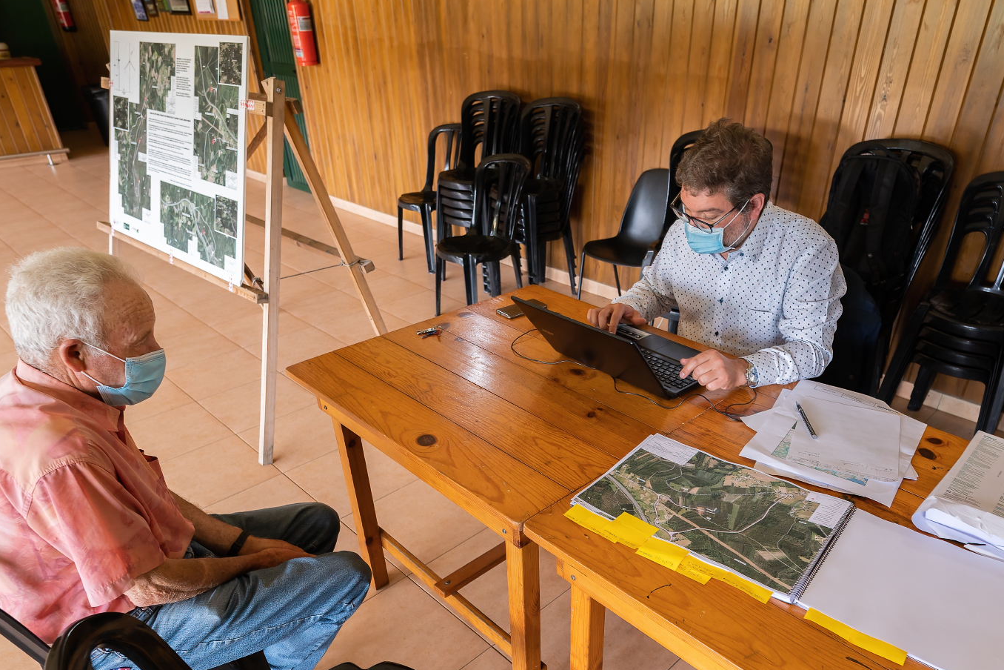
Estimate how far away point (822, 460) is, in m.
1.254
